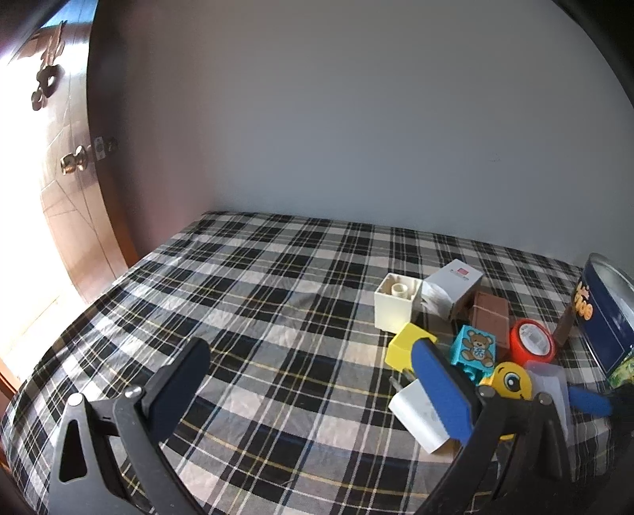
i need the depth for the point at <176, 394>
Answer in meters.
0.068
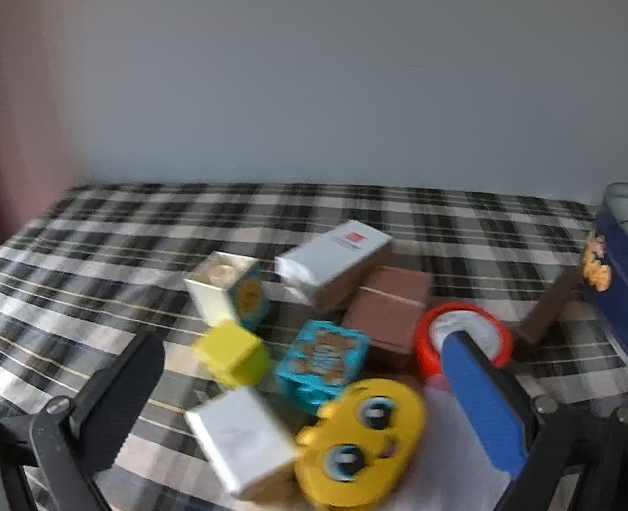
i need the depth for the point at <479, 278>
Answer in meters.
0.241
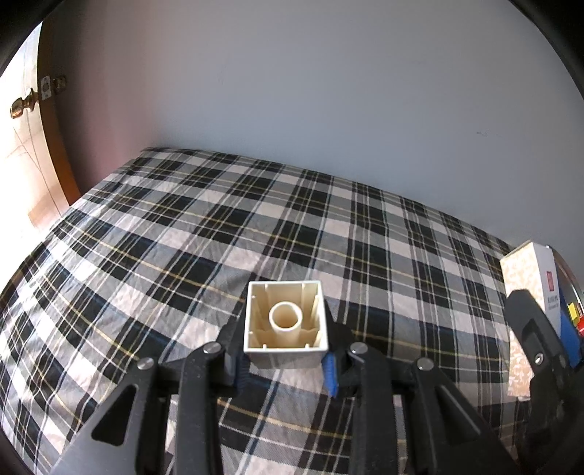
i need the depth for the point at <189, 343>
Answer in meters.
0.123
